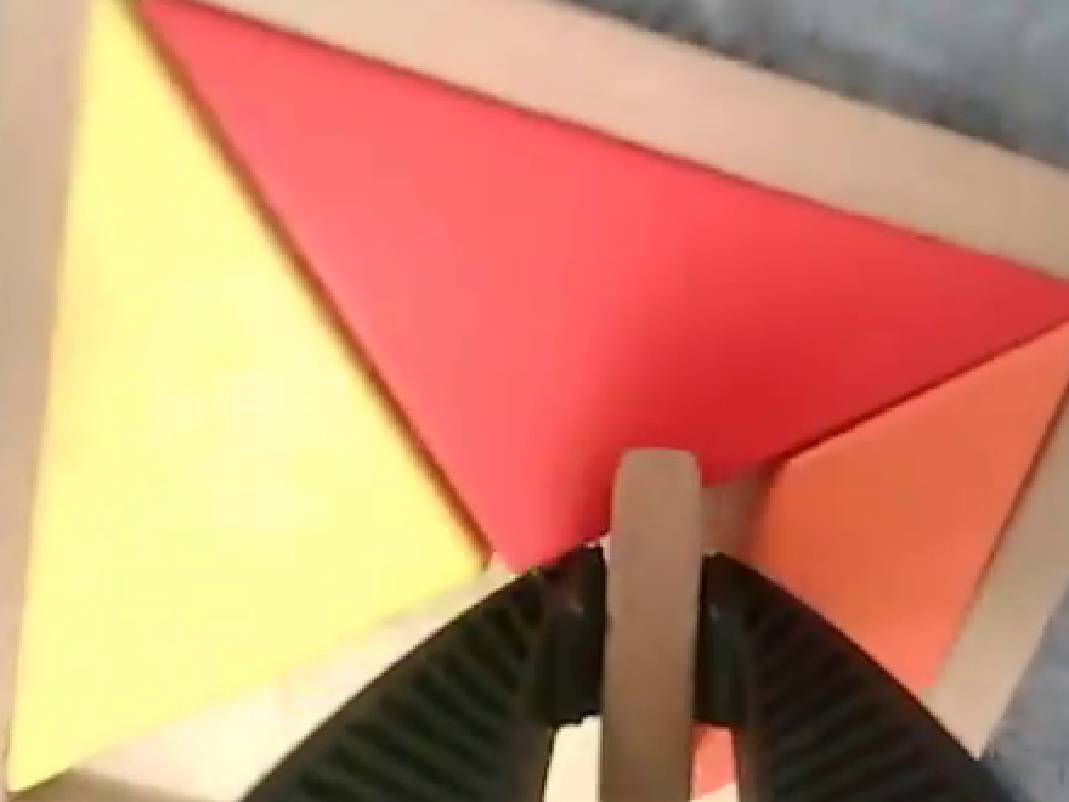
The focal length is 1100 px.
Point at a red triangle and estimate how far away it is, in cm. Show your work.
Pixel: (567, 295)
Opposite edges: (491, 540), (619, 142)
Span in the image = √((619 − 491)² + (540 − 142)²) = 418 px
True span ≈ 4.8 cm
Depth = focal length × true span ÷ span in the image = 1100 × 4.8 ÷ 418 = 12.6 cm
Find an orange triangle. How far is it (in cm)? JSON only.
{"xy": [880, 526], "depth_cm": 12.8}
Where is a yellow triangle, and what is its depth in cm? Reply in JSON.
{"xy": [236, 506], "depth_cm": 12.6}
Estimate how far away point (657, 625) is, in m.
0.113
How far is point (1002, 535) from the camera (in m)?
0.128
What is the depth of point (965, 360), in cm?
11.9
